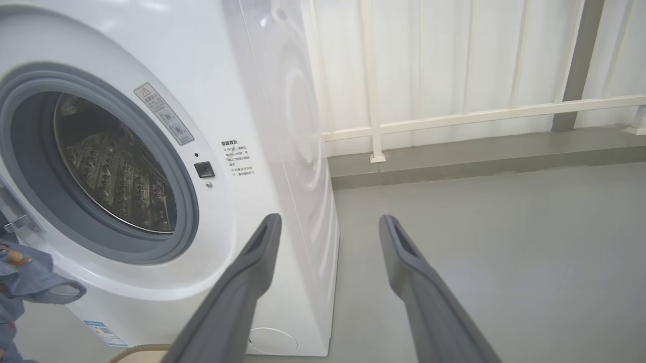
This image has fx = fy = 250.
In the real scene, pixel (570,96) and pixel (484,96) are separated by 0.327 m, point to point.
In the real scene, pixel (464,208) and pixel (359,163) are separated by 0.459 m, point to point.
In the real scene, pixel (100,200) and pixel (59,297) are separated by 0.282 m, point to point.
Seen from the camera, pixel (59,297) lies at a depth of 0.272 m.
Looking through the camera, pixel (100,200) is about 0.493 m away.
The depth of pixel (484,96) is 0.986 m.
